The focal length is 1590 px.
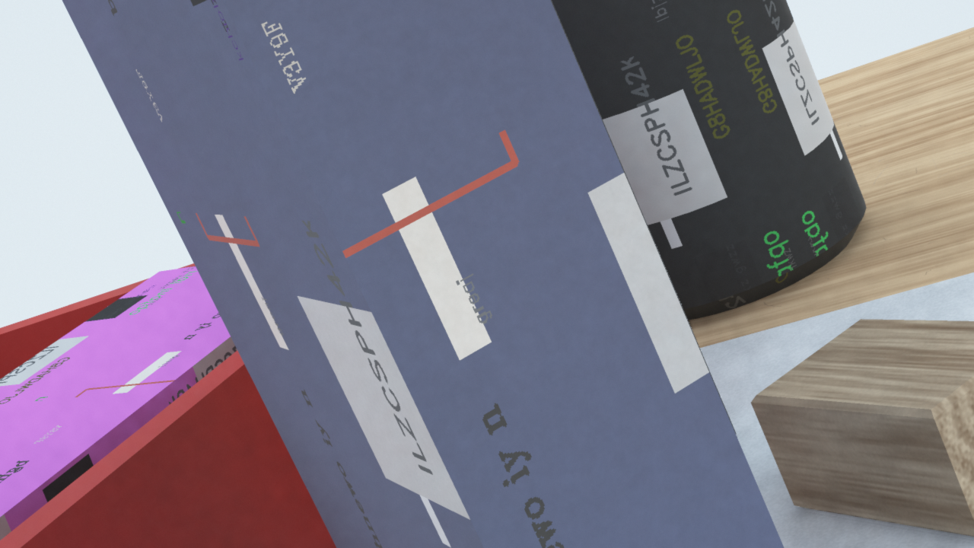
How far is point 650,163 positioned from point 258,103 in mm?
277

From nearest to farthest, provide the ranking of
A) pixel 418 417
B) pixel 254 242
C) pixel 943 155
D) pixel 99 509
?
pixel 418 417 → pixel 254 242 → pixel 99 509 → pixel 943 155

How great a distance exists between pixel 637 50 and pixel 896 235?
0.099 meters

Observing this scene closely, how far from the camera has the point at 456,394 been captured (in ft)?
0.660

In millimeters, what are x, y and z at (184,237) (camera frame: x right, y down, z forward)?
(-52, -6, 275)

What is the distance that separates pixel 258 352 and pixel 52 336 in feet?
0.879

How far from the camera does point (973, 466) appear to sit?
291mm

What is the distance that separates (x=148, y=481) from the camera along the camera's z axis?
0.992ft

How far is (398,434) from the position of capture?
0.213 metres

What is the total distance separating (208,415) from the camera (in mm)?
320

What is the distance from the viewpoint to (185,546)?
0.306 m

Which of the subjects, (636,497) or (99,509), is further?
(99,509)

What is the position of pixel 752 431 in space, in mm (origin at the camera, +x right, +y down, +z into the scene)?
(64, 38, 384)

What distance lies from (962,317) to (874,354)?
83 mm

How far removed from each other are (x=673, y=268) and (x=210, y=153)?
261mm

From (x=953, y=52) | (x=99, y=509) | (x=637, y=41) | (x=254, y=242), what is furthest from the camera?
(x=953, y=52)

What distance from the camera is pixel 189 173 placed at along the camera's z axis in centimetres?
24.7

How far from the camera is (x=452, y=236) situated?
0.200 meters

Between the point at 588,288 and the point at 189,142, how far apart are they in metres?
0.068

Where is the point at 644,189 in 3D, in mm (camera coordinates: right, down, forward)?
(46, -25, 465)

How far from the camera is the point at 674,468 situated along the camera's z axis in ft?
0.704

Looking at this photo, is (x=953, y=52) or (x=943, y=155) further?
(x=953, y=52)

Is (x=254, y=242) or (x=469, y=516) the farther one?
(x=254, y=242)
